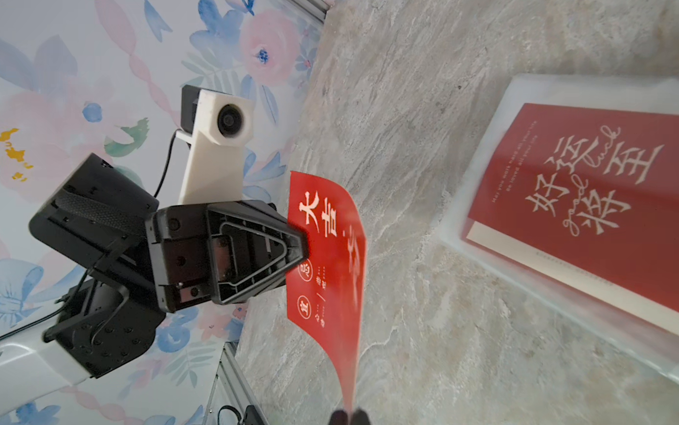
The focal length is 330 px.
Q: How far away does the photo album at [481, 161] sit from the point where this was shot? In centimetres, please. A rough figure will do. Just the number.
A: 29
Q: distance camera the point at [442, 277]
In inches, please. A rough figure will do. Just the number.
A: 12
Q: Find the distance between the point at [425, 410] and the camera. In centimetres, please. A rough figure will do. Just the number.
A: 29
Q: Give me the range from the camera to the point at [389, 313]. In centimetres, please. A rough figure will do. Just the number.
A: 36
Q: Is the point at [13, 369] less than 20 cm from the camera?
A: no
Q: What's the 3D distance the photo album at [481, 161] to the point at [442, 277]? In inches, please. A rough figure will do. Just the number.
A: 4
